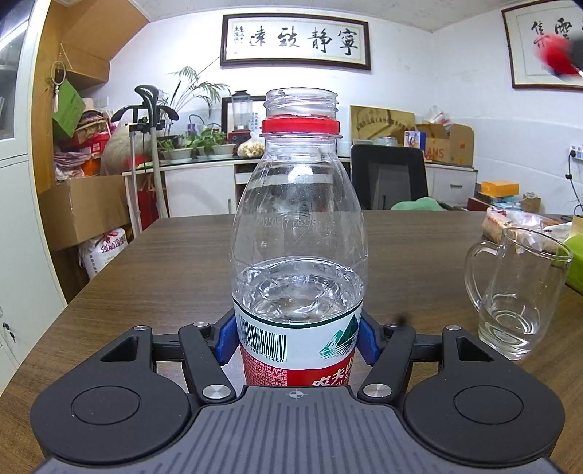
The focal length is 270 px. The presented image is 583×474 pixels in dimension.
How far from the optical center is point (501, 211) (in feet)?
1.388

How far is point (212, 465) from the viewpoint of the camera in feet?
0.122

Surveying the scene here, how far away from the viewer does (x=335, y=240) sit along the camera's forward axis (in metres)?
0.092

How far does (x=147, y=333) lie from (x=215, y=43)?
2.224 m

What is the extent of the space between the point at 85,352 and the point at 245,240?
0.207m

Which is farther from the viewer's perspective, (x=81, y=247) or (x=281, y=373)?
(x=81, y=247)

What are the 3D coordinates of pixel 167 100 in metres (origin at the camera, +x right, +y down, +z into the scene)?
(-0.897, -1.009, 1.531)

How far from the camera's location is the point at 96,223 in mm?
1147

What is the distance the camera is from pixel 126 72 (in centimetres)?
151.4

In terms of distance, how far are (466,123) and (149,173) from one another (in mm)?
2196

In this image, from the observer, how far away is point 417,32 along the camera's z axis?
1.643 m

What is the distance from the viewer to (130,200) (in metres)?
1.391

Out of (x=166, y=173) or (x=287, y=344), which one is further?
(x=166, y=173)

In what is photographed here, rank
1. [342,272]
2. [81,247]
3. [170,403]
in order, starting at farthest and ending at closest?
[81,247], [342,272], [170,403]

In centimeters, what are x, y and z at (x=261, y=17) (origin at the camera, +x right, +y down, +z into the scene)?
(-27.4, -176.1, 152.2)

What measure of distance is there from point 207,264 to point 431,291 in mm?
277

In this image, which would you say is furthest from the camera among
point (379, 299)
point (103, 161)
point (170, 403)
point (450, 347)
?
point (103, 161)

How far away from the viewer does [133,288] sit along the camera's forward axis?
0.277 m

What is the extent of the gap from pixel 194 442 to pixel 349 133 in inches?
85.07

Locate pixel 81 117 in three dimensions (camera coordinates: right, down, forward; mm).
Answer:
(-1545, -922, 1318)

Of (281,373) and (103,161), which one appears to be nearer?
(281,373)

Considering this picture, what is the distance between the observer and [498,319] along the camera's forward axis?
0.167 m
